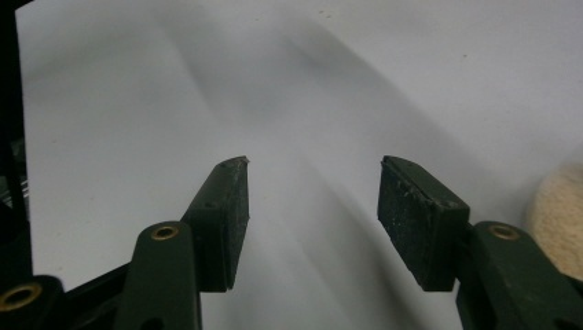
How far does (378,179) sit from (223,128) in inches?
3.64

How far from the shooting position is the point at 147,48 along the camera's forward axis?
239mm

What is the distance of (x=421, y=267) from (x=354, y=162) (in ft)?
0.25

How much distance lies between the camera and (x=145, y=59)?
0.759ft

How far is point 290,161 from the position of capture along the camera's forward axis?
15.2cm

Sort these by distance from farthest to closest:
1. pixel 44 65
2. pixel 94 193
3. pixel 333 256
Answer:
pixel 44 65 → pixel 94 193 → pixel 333 256

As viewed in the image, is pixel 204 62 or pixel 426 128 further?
pixel 204 62

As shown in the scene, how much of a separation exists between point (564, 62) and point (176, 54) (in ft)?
0.79

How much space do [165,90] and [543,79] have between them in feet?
0.72

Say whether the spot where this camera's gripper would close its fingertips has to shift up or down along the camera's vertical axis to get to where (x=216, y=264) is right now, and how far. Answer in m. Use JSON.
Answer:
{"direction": "down", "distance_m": 0.018}

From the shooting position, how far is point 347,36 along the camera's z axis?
0.20 metres

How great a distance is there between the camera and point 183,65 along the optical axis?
21.7 cm

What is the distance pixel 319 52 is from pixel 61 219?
0.18 meters

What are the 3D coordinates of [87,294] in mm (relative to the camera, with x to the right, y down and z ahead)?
(-42, 27, 61)

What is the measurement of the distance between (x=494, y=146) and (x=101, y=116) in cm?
23.5

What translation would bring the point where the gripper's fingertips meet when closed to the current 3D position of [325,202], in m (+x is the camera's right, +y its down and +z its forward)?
(0.007, 0.011, 0.023)

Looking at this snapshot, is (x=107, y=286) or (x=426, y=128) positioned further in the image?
(x=426, y=128)

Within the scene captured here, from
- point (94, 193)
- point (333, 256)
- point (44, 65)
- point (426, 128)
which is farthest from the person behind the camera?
point (44, 65)

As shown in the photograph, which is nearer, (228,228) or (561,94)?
(228,228)

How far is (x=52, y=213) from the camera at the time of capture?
6.52 inches

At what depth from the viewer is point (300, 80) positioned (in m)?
0.18

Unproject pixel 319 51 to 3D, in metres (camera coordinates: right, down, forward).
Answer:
(0.019, -0.074, 0.195)

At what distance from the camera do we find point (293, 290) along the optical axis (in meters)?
0.12

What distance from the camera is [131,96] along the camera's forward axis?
8.26 inches

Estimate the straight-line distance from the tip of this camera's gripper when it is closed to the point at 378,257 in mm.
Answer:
40

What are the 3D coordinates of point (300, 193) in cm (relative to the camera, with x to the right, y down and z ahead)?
(0.4, 1.3, 14.1)

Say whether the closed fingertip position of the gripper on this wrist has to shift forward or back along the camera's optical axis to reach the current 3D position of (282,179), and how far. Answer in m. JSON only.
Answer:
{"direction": "forward", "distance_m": 0.035}
